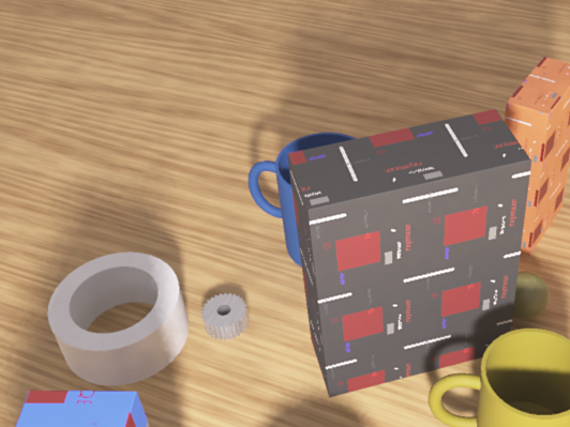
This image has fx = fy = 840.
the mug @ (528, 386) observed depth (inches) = 25.5
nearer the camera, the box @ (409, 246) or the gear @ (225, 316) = box
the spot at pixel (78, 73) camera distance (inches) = 43.1
